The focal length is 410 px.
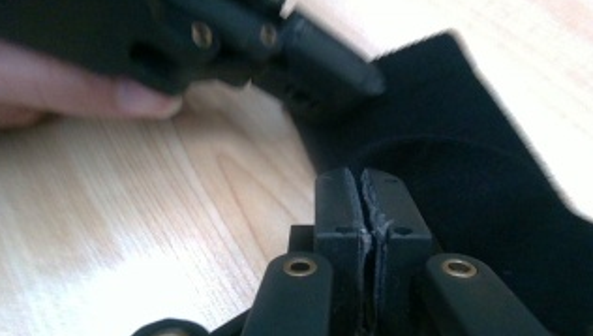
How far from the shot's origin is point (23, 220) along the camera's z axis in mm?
147

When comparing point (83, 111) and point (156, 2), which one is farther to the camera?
point (83, 111)

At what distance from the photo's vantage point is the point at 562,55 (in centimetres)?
16.3

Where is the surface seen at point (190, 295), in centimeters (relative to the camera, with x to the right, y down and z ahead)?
(-3.3, 4.0, 12.8)

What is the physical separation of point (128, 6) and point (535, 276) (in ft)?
0.366

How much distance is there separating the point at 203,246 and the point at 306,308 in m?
0.082

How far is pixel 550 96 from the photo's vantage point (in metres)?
0.153

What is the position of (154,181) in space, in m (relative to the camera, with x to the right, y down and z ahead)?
(-0.051, 0.005, 0.150)

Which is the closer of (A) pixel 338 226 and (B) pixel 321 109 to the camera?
(A) pixel 338 226

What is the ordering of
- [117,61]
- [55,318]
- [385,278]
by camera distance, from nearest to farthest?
1. [385,278]
2. [117,61]
3. [55,318]

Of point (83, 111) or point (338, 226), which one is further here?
point (83, 111)

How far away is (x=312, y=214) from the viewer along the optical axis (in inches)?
5.42

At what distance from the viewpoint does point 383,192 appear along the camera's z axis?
92 mm

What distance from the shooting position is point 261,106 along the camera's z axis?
16.3 centimetres

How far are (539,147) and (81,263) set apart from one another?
0.163 m

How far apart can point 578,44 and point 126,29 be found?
6.76 inches

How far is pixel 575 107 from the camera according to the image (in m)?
0.150

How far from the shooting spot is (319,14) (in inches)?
7.33

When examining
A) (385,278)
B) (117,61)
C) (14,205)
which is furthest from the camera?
(14,205)

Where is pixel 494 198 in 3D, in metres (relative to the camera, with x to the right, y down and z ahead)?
(0.057, 0.009, 0.115)

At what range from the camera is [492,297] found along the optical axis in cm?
6.0

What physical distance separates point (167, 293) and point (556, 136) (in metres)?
0.146
